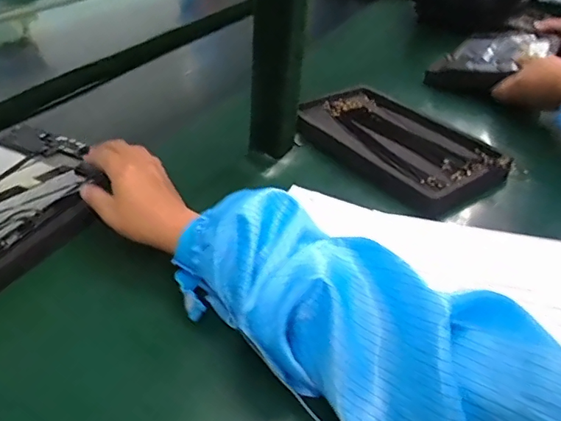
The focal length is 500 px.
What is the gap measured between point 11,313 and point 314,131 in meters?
0.377

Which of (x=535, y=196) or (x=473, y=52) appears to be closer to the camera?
(x=535, y=196)

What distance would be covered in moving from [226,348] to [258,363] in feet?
0.089

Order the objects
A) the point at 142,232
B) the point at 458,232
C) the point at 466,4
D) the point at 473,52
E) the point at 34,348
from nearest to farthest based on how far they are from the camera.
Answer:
the point at 34,348 → the point at 142,232 → the point at 458,232 → the point at 473,52 → the point at 466,4

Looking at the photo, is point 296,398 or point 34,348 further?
point 34,348

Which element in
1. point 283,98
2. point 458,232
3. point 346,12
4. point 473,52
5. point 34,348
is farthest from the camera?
point 346,12

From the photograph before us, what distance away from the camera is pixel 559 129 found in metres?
0.650

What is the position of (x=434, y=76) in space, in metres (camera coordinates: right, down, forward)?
(0.244, -0.212, 0.791)

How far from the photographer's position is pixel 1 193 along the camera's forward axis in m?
0.479

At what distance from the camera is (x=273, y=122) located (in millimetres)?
556

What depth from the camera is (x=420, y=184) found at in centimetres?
53.6

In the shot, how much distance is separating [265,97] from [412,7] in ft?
2.493

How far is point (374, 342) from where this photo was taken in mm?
309

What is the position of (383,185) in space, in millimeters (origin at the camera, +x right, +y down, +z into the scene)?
(112, -27, 543)

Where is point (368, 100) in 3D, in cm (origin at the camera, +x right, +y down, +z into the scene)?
(12.3, -15.4, 69.7)

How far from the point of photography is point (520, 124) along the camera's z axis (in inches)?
27.94

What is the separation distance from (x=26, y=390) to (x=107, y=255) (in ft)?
0.390

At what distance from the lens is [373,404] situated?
293 mm

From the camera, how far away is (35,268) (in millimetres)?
414

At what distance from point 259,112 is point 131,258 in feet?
0.751

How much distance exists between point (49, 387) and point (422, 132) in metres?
0.491

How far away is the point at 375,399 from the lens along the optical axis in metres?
0.294

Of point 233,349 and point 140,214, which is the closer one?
point 233,349
